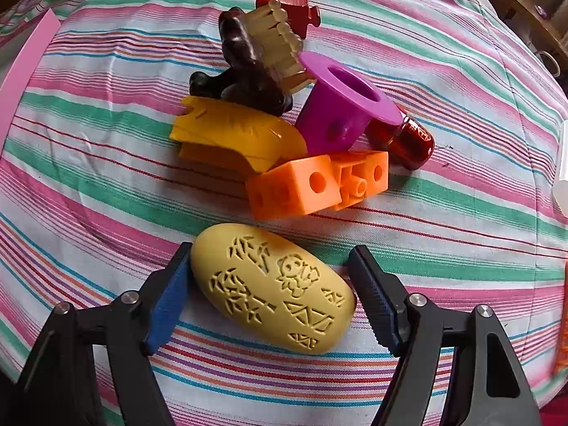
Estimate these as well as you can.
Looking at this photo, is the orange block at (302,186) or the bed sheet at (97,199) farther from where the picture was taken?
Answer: bed sheet
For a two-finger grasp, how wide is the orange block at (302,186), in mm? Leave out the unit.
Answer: 19
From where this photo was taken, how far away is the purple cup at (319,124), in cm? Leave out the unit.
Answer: 11.0
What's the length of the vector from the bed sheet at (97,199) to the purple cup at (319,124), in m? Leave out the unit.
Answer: 0.125
